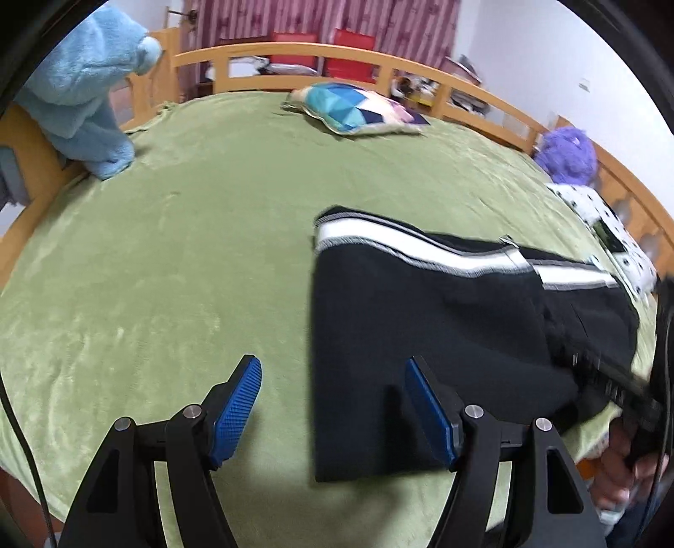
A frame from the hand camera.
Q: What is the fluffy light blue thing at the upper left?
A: It looks like a large plush toy.
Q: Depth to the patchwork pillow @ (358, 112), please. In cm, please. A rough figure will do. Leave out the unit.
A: 50
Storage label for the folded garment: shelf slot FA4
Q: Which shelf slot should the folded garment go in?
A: The folded garment should go in shelf slot FA4.
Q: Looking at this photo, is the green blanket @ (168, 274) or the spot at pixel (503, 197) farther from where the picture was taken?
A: spot at pixel (503, 197)
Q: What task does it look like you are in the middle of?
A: It looks like I am folding a black garment on a bed.
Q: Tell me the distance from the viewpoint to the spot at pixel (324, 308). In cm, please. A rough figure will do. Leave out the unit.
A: 19
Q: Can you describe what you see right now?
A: I see a bed with a green cover and a wooden frame, with a black garment with white stripes lying on it in front of my gripper, a colorful pillow and plush items around the edges, and another gripper and a hand at the right.
